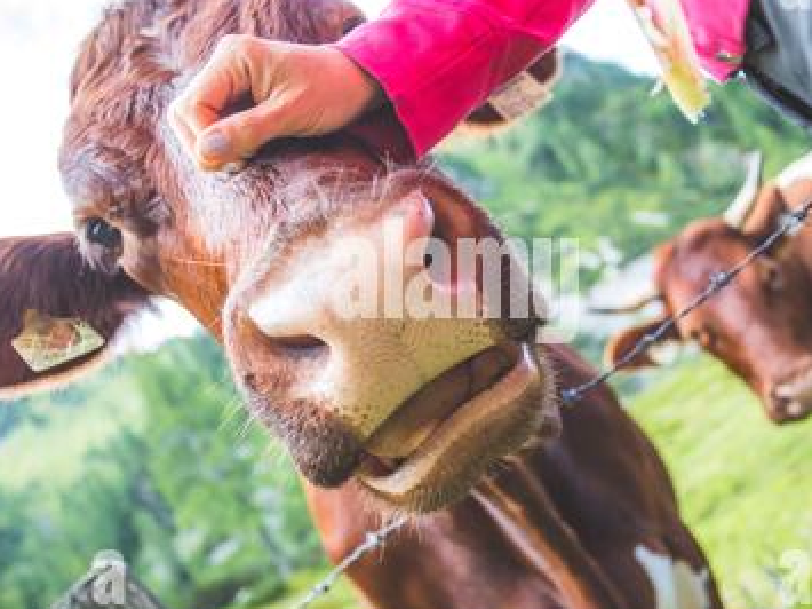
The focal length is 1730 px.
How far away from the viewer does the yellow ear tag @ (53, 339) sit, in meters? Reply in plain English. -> From the lens, the yellow ear tag @ (53, 339) is about 1.134 meters away.
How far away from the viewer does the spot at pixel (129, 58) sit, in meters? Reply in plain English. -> From the lens, the spot at pixel (129, 58) is about 1.048 meters away.
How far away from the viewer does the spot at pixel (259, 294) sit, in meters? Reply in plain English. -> From the lens, the spot at pixel (259, 294) is about 0.861 meters away.
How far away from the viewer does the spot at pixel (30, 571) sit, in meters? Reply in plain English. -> From the lens, the spot at pixel (30, 571) is about 1.323 meters away.
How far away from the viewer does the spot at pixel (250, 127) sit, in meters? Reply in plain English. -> From the lens, the spot at pixel (250, 127) is about 0.842 meters away.
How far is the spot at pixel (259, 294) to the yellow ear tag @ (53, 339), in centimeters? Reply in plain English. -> The straight-line distance between the spot at pixel (259, 294) and the yellow ear tag @ (53, 339) is 32.1 centimeters.
